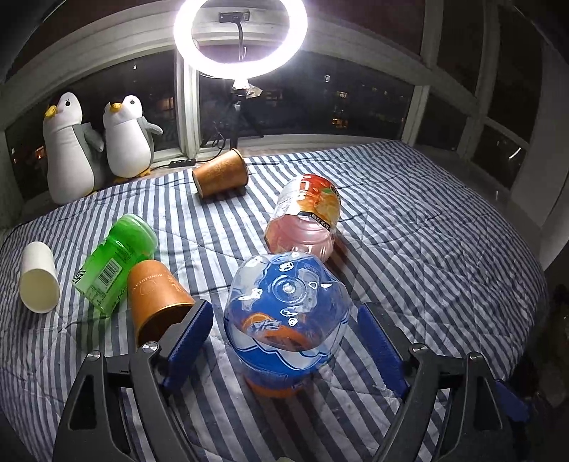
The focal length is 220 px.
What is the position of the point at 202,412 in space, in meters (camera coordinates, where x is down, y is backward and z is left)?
(0.153, -0.140, 0.074)

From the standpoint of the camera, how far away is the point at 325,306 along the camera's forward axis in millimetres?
99

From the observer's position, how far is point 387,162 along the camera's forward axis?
21.69 inches

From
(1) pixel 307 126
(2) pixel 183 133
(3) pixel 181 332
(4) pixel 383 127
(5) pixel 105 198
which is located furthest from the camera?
(4) pixel 383 127

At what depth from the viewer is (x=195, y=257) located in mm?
275

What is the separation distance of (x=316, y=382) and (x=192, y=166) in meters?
0.530

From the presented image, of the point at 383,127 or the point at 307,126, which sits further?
the point at 383,127

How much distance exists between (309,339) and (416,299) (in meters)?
0.232

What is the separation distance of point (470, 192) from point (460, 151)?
1085 mm

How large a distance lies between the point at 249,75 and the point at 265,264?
0.471 m

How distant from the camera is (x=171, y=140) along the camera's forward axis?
1.719ft

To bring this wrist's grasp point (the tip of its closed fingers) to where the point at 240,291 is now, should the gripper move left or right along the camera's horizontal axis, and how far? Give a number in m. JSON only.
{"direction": "left", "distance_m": 0.022}

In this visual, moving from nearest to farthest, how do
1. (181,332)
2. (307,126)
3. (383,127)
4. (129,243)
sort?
(181,332)
(129,243)
(307,126)
(383,127)

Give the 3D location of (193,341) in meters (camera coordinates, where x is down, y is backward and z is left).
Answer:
(0.046, -0.087, 0.042)

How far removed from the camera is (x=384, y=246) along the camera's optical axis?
0.319 m

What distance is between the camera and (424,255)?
310 millimetres

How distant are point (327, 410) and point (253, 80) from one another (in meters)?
0.712

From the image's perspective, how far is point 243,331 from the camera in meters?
0.092

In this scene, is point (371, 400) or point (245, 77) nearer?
point (371, 400)

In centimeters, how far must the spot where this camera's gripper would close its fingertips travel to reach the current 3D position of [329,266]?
16.1

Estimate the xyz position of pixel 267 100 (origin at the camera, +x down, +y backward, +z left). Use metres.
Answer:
(-0.426, -0.558, 0.052)

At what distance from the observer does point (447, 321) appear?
8.68 inches

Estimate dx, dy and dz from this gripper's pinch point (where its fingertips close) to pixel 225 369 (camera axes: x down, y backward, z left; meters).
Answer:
(0.086, -0.046, 0.057)

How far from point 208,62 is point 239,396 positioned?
1.841ft

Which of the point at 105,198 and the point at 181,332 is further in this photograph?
the point at 105,198

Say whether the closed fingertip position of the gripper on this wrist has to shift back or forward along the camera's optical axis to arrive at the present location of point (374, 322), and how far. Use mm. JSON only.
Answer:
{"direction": "back", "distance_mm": 41}

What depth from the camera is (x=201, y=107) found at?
1.566ft
